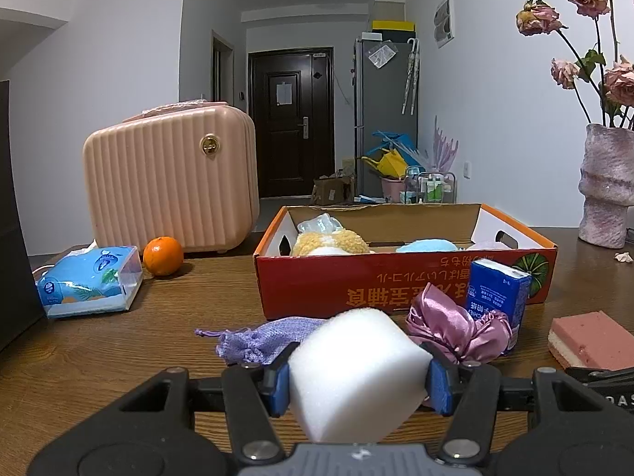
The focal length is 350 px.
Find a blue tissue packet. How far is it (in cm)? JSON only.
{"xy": [92, 279], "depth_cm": 32.3}
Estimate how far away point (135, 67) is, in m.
2.016
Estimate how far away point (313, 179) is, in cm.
477.3
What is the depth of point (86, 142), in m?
0.411
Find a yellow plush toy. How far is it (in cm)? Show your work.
Pixel: (340, 242)
Edge pixels: (295, 243), (364, 241)
Size in the image = √((364 − 295)² + (243 − 241)²) = 69 px
Real size ≈ 9.0 cm
Distance = focal length × real size ÷ size in the image = 350 × 9.0 ÷ 69 = 45.7 cm
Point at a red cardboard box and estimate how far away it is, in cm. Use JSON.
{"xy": [296, 286], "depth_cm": 33.3}
